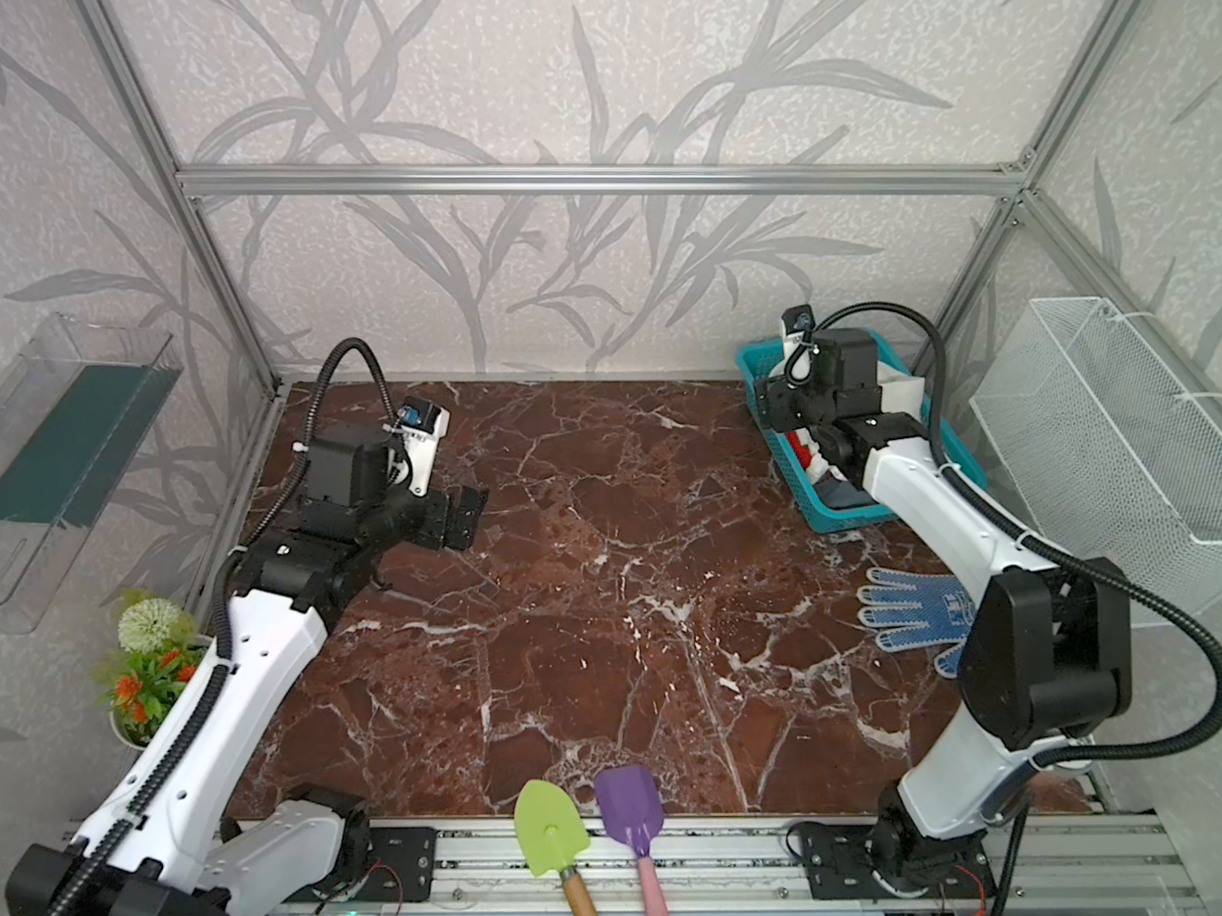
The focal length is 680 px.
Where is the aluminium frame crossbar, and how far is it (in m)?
(943, 181), 0.970 m
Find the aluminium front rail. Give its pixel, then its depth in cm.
(544, 868), 75.0 cm
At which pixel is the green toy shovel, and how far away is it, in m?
(551, 838), 0.763 m
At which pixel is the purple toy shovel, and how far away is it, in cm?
(630, 797), 79.0 cm
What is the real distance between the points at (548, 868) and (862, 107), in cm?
102.8
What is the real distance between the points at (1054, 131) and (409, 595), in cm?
107.9
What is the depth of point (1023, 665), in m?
0.47
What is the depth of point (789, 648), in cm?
92.3
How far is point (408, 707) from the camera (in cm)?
86.7
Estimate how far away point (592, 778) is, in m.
0.81
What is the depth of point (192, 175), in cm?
96.1
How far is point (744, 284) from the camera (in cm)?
114.6
